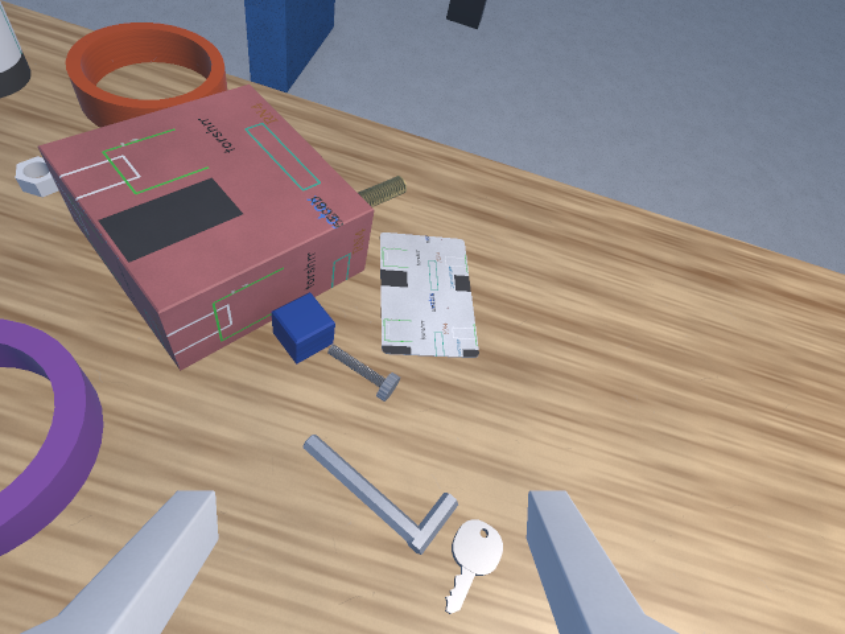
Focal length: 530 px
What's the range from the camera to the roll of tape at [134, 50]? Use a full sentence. In this image, the depth of the roll of tape at [134, 50] is roughly 0.368m.
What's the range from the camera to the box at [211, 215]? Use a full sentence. In this image, the depth of the box at [211, 215] is roughly 0.249m.
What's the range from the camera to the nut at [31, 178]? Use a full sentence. In this image, the depth of the nut at [31, 178] is roughly 0.291m.
